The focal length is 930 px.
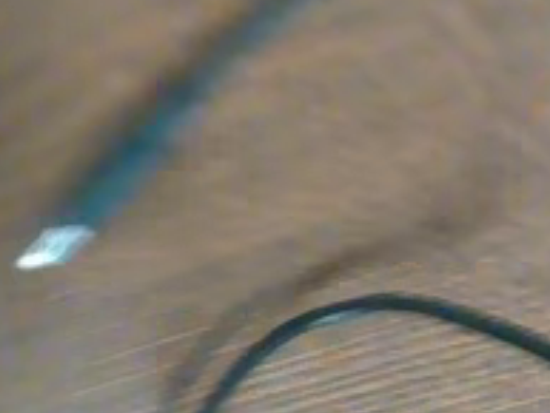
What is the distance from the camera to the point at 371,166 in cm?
17.8

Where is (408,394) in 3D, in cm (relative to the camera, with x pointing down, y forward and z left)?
(3.6, 18.1, -2.5)

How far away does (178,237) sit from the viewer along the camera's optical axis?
7.54 inches

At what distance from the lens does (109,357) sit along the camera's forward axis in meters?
0.199

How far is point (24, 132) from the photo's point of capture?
199 mm

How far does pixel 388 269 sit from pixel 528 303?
0.025m

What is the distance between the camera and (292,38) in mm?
179

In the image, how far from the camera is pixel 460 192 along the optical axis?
0.174 m

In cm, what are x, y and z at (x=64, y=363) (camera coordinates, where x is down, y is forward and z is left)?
(3.5, 20.3, 4.8)

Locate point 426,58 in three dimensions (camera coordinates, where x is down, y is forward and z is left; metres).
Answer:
(-0.026, 0.173, -0.026)

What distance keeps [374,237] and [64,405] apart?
81 millimetres

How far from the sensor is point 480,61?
0.558ft

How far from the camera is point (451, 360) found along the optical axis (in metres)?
0.178

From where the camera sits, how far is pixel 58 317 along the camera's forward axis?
20.2 cm

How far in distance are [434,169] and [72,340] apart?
87mm

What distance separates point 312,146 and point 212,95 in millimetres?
23
